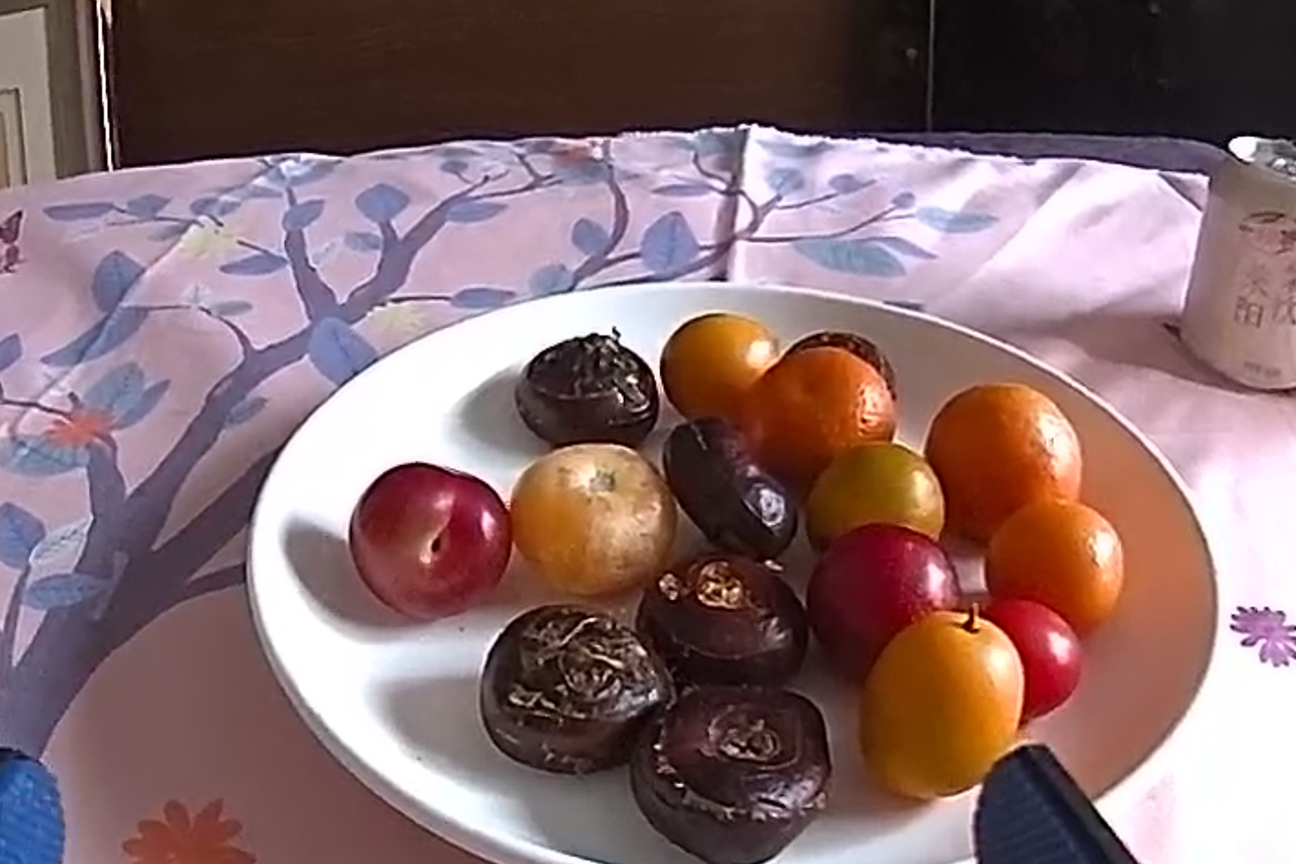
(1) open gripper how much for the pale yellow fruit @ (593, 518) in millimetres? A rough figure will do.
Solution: 41 millimeters
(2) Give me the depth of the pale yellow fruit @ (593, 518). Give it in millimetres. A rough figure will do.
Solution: 280 millimeters
